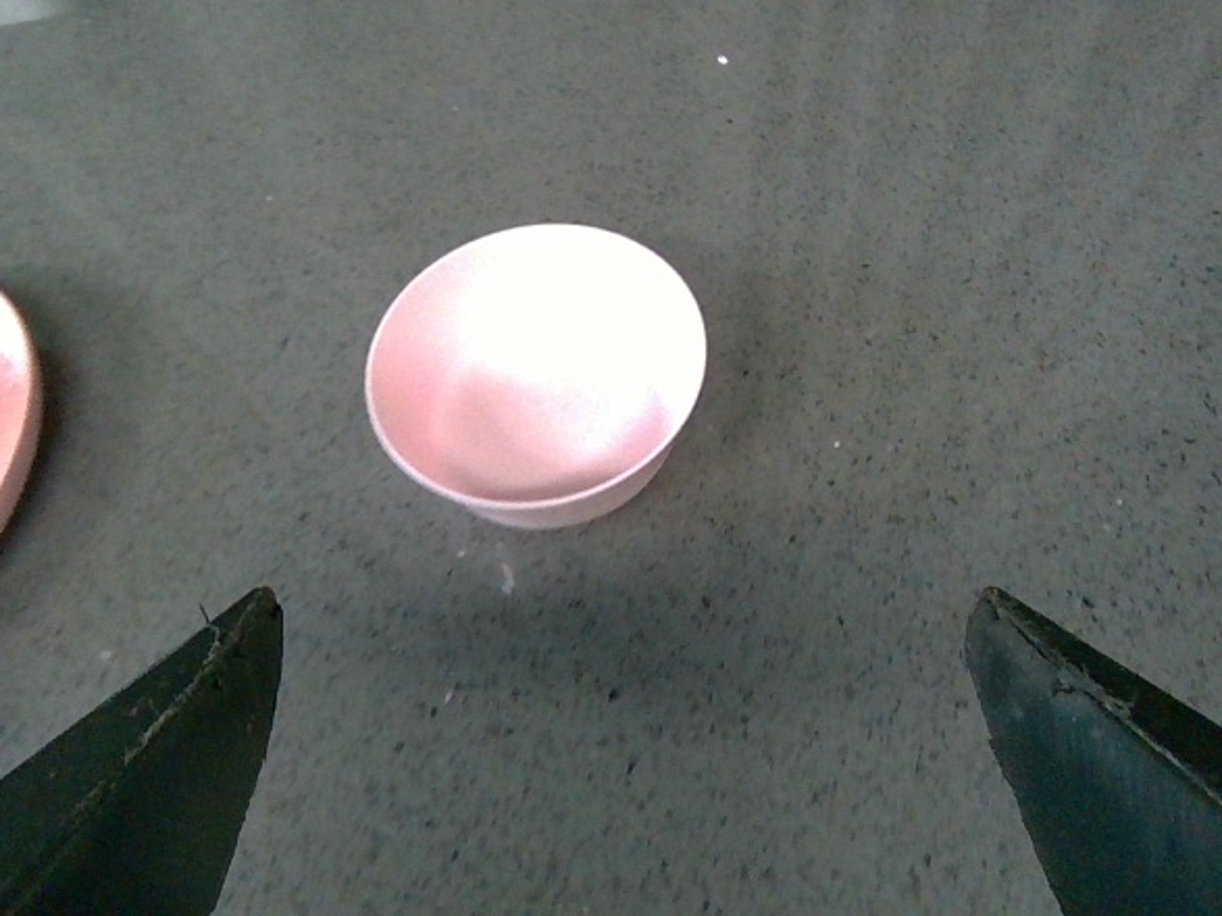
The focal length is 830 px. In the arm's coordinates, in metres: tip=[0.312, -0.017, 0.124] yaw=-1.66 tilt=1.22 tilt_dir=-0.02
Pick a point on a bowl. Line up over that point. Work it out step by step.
Bowl: at (536, 365)
Where the gripper would land: (678, 892)
Gap right in the picture ≈ -0.042 m
Gap up in the picture ≈ 0.189 m
Picture right, in the arm's axes = (cos(yaw), sin(yaw)) = (cos(-1.66), sin(-1.66)) = (-0.089, -0.996)
Picture up, in the arm's axes = (-sin(yaw), cos(yaw)) = (0.996, -0.089)
Move = gap right × picture right + gap up × picture up = -0.042 × (-0.089, -0.996) + 0.189 × (0.996, -0.089) = (0.192, 0.025) m
Goal = tip + move = (0.312, -0.017) + (0.192, 0.025) = (0.504, 0.008) m
Length of the move = √(0.192² + 0.025²) = 0.194 m
Lined up before the move (within 0.02 m)? 0.194 ≥ 0.02, so no
